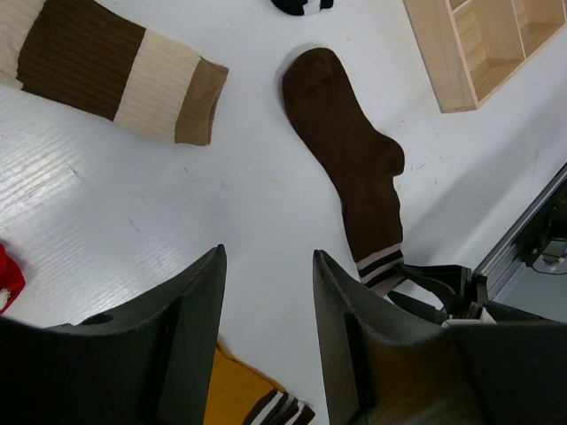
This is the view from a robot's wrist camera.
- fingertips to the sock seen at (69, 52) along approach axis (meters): 0.165
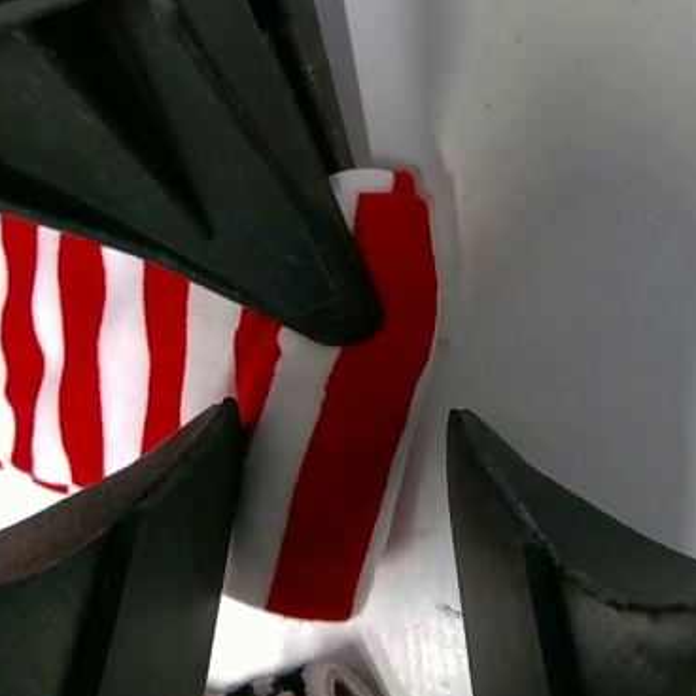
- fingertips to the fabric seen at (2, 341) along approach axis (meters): 0.056
